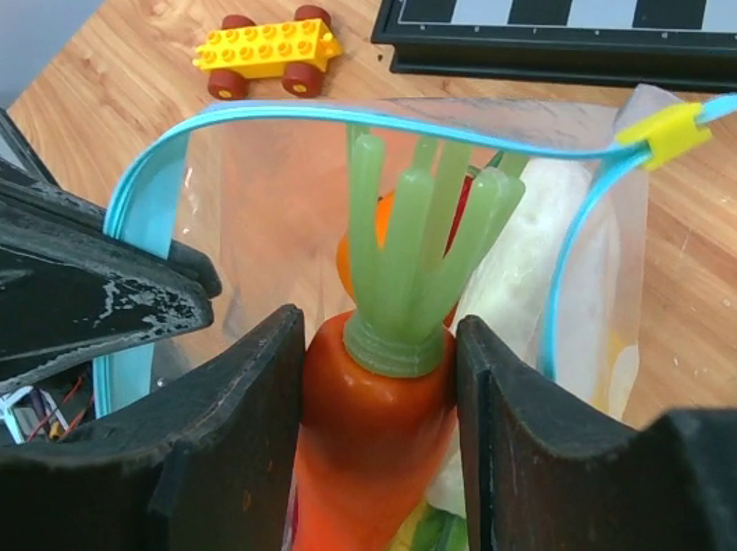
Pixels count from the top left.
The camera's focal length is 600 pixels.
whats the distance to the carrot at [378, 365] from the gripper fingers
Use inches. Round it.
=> The fingertips are 1 in from the carrot at [378, 365].
